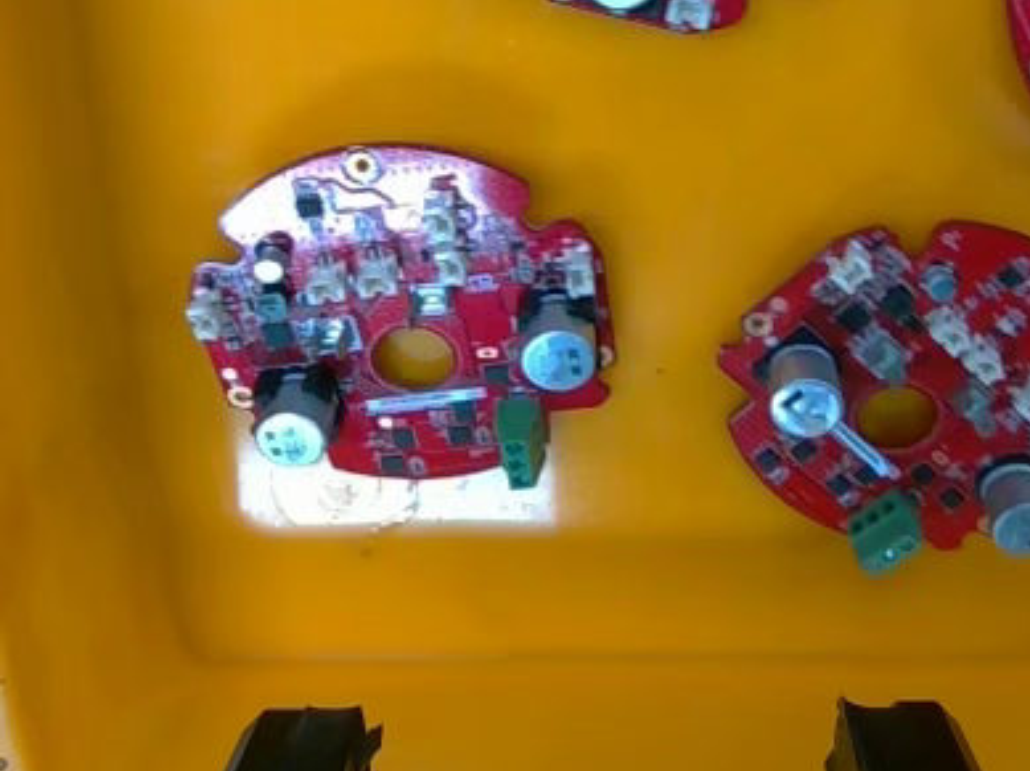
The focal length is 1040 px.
- the green connector near (888,528) width across: 17 mm.
